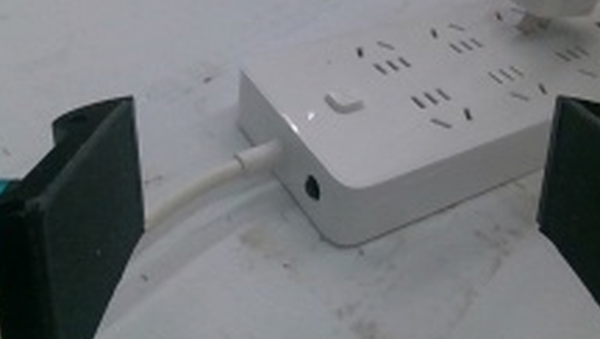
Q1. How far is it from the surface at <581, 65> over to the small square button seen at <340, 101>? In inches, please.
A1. 4.7 in

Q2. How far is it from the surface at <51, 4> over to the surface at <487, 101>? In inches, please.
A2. 9.5 in

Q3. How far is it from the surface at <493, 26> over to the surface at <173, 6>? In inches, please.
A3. 6.8 in

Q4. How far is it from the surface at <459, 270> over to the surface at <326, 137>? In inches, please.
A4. 2.6 in

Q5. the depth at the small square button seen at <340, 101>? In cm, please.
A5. 22.7 cm

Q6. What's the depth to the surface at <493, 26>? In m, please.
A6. 0.287 m

